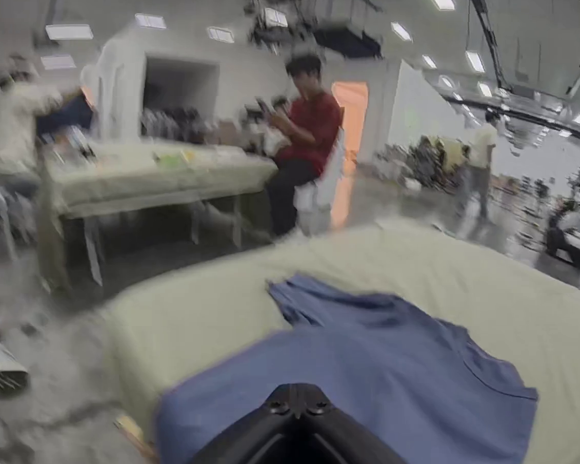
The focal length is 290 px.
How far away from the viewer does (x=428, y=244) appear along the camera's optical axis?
915mm

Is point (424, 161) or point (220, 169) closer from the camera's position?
point (220, 169)

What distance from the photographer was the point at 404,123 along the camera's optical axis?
7032mm

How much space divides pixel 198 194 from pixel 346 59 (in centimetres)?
782.9

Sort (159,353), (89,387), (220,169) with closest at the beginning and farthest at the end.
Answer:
(159,353) < (89,387) < (220,169)

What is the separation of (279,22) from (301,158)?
21.797ft

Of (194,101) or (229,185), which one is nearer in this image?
(229,185)

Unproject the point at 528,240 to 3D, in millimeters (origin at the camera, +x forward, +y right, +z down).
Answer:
(3286, 3432, 31)

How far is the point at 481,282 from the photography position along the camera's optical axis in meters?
0.66

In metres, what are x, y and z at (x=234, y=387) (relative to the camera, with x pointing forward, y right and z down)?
(0.281, -0.061, 0.166)

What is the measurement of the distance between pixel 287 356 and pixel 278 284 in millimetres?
194

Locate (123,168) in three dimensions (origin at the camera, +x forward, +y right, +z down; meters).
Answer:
(1.110, -0.709, -0.287)

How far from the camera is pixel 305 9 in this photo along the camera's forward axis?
6.37 metres

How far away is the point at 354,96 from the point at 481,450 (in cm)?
837.6

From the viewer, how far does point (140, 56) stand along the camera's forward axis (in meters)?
5.19

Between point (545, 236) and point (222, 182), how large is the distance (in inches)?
159.86

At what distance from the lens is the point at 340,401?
0.929 ft

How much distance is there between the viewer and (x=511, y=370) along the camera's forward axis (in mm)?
342

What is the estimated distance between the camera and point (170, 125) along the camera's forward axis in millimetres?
6127

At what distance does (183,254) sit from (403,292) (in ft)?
4.78

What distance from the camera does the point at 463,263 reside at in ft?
2.57

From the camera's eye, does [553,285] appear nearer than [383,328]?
No

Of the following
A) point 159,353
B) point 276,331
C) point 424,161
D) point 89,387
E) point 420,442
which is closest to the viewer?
point 420,442
